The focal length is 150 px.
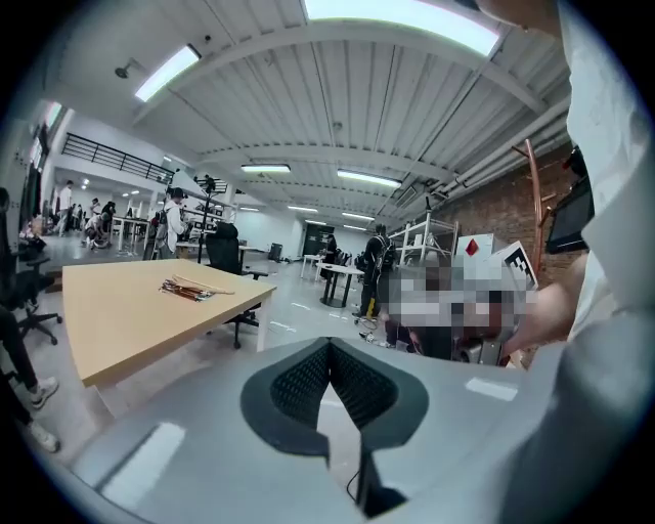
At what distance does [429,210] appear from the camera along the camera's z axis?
8.197 ft

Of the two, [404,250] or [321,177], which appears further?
[321,177]

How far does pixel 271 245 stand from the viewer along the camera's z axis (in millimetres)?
4894

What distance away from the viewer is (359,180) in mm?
3491

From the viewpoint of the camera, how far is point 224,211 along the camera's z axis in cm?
392.4

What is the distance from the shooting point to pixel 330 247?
4127 millimetres

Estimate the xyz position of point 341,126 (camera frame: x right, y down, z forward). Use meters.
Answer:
(0.206, -1.939, 1.832)

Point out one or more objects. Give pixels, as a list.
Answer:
- wooden coat stand [537, 208]

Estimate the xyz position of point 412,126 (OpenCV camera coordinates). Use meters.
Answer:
(1.116, -1.743, 1.489)

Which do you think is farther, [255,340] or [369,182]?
[369,182]

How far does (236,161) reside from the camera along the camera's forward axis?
3119 mm

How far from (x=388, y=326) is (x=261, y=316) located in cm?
144.1

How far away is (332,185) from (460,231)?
3.320 metres

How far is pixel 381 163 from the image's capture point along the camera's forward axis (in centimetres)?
232.0

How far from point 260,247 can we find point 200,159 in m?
3.101

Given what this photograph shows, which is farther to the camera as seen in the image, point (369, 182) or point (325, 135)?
point (369, 182)

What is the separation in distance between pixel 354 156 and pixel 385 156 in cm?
52.8

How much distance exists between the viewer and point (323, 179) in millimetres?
3822
